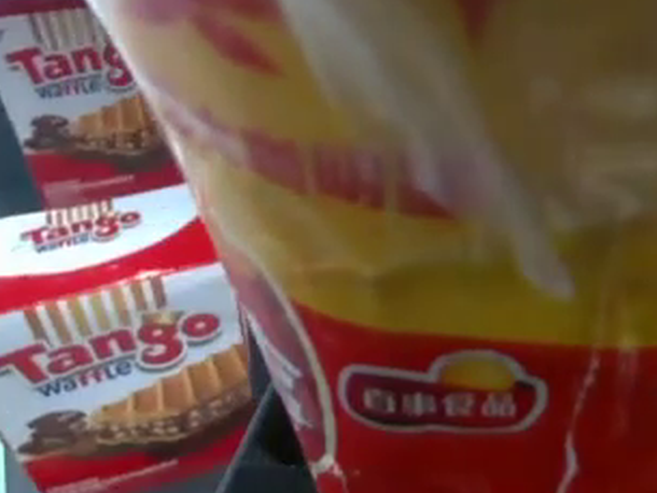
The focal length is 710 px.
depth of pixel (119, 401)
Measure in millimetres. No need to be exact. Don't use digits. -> Three hundred three millimetres
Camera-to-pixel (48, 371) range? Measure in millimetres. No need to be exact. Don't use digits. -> Two hundred seventy-six millimetres
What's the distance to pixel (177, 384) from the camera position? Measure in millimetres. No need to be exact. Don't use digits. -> Three hundred nine millimetres
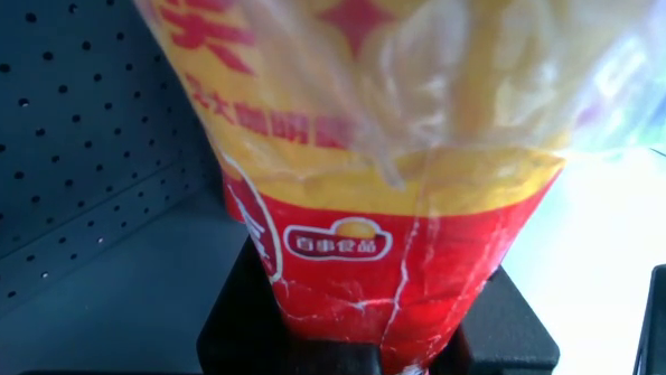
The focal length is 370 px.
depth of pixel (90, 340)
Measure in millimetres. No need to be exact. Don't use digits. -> Two hundred eighty-seven millimetres
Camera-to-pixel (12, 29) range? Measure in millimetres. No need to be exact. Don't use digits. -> Two hundred fifteen millimetres
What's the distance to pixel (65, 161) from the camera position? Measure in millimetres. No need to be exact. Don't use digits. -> Two hundred seventy-seven millimetres
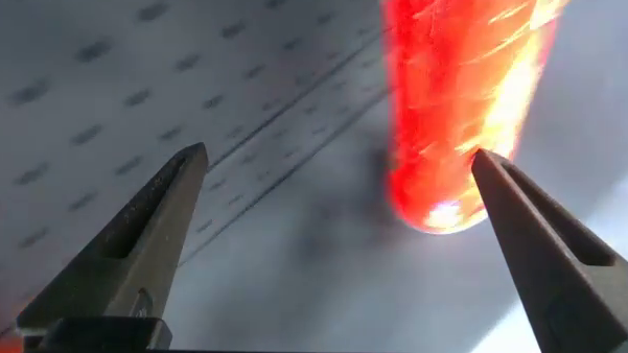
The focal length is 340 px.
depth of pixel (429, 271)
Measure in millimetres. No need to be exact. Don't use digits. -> One hundred ninety-seven millimetres
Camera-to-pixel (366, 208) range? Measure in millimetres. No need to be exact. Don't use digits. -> Two hundred twenty-one millimetres
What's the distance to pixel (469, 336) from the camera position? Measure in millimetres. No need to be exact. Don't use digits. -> One hundred seventy-seven millimetres
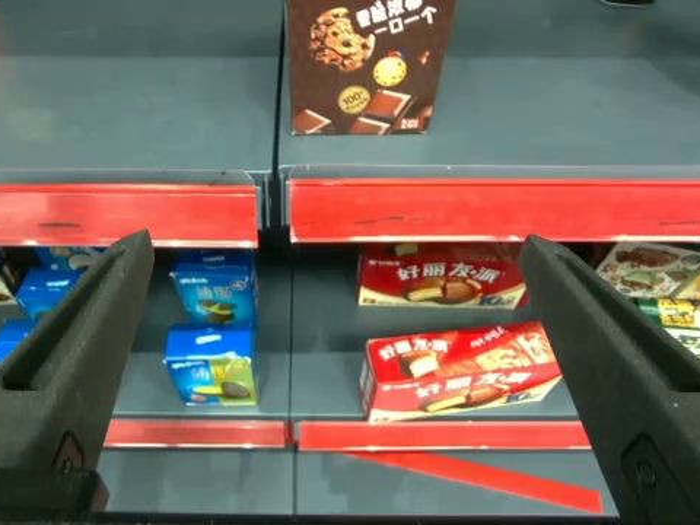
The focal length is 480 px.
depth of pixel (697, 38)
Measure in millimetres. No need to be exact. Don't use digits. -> Four hundred fifty-one millimetres
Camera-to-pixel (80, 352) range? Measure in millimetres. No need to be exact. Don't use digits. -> Seventy-eight millimetres
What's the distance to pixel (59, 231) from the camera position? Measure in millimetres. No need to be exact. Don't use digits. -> Three hundred eight millimetres
